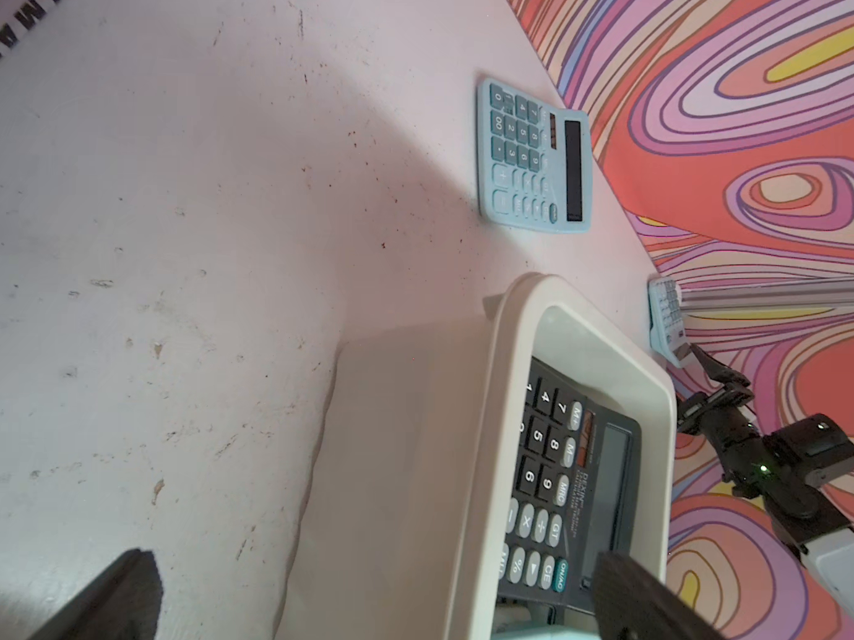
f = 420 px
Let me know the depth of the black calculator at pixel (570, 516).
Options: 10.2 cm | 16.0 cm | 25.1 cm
25.1 cm
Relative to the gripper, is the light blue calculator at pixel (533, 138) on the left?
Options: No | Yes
No
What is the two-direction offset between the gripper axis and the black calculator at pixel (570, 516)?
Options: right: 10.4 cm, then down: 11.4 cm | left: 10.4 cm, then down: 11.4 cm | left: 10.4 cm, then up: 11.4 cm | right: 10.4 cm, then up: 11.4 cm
right: 10.4 cm, then down: 11.4 cm
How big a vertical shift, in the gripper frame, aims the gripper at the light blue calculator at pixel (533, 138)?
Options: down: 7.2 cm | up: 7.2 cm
up: 7.2 cm
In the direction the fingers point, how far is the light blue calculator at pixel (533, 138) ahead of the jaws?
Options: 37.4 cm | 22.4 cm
37.4 cm
